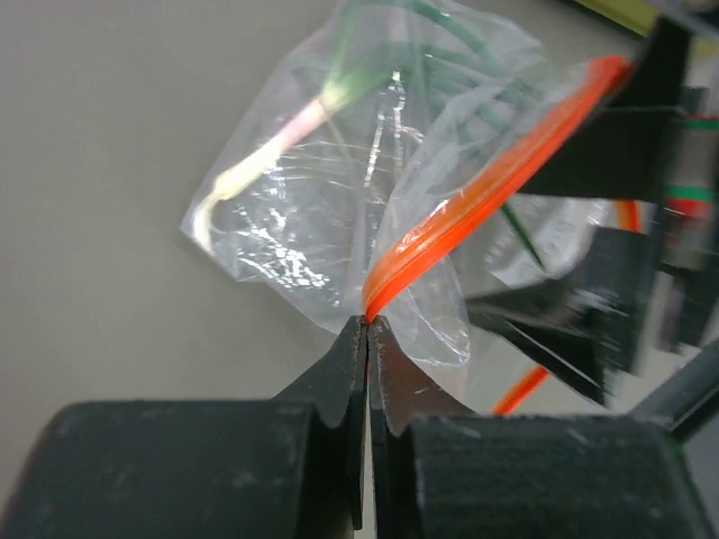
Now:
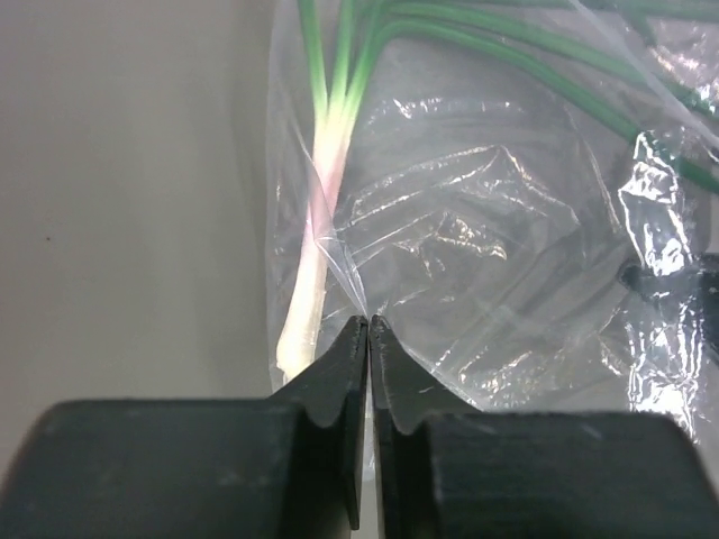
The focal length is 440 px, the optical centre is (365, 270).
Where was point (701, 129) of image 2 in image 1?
[411, 134]
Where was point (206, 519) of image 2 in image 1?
on the gripper
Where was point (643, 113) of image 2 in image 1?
[370, 136]
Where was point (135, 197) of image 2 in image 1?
[37, 300]
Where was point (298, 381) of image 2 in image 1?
on the gripper
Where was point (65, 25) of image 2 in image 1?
out of view
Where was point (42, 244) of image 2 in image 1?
out of view
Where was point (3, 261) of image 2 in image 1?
out of view
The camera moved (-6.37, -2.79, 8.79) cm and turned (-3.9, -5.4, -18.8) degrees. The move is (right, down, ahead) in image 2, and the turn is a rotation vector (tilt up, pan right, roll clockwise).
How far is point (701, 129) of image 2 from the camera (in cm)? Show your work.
In image 1: (411, 134)
Lens distortion: small
Corrected for the turn = (411, 134) rotated by (3.9, 5.4, 18.8) degrees = (503, 128)
Shift in x = 503 - 701 = -198 px
Pixels from centre = 503 - 365 = 138 px
Depth = (focal length * move right - pixels from centre * move ahead) / shift = (440 * (-6.37) - 138 * 8.79) / (-198) = (-2802.8 - 1213.02) / (-198) = -4015.82 / (-198) = 20.3 cm
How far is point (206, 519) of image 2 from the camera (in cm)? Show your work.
In image 1: it moves with the camera, so can't triangulate
Depth by eye ≈ 2.9 cm
